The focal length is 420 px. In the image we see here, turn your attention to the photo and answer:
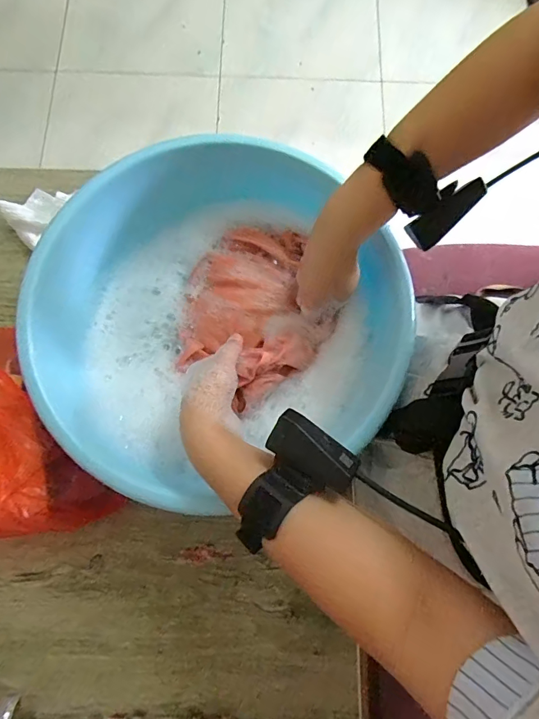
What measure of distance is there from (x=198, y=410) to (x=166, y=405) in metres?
0.12

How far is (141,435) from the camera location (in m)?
0.44

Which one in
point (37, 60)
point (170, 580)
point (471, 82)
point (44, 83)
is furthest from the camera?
point (37, 60)

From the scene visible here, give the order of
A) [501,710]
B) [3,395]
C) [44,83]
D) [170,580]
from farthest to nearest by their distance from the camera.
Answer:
[44,83], [170,580], [3,395], [501,710]

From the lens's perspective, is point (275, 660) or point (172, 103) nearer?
point (275, 660)

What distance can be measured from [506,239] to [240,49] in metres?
1.26

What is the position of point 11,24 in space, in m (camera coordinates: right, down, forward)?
(-1.102, -1.433, 1.801)

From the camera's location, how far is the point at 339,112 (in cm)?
160.0

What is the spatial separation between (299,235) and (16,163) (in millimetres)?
1662

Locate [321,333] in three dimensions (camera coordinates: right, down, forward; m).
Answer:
(0.058, -0.029, 0.461)

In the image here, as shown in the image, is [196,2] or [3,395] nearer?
[3,395]

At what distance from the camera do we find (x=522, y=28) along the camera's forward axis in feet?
0.90

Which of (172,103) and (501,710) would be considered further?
(172,103)

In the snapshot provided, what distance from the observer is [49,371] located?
0.41m

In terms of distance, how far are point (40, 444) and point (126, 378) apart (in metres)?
0.11

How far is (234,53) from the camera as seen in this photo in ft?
5.39

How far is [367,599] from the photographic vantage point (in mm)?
268

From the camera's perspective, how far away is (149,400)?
18.38 inches

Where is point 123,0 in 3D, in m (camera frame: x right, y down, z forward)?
(-0.528, -1.304, 1.519)

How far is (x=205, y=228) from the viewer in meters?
0.52

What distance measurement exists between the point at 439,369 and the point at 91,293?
396 mm

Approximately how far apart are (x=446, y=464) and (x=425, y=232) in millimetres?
201

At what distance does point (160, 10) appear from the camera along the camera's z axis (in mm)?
1567
